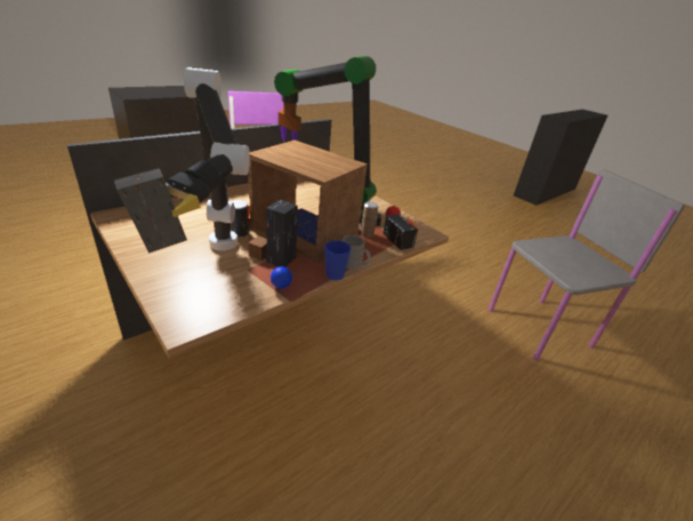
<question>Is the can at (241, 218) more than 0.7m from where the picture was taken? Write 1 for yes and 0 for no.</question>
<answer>1</answer>
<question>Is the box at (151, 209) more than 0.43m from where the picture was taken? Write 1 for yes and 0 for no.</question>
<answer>1</answer>
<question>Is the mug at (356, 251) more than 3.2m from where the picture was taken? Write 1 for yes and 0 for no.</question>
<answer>0</answer>
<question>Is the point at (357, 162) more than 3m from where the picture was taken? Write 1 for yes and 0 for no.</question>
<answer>0</answer>
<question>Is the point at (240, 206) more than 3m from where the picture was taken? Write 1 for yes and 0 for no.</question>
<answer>0</answer>
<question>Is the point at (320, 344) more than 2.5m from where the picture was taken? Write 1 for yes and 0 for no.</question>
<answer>0</answer>
